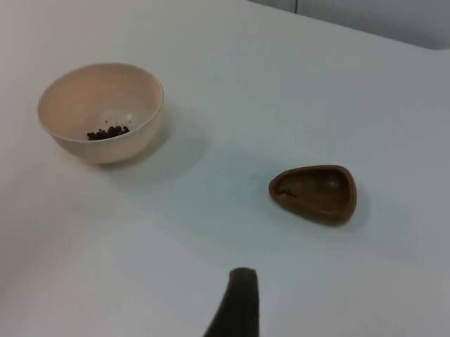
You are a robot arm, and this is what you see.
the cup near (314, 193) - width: 2.5 inches
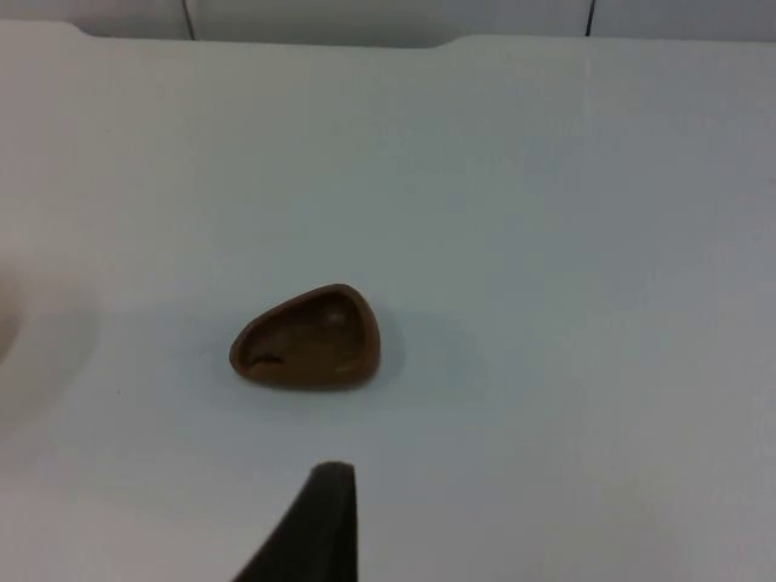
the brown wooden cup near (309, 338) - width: 2.5 inches
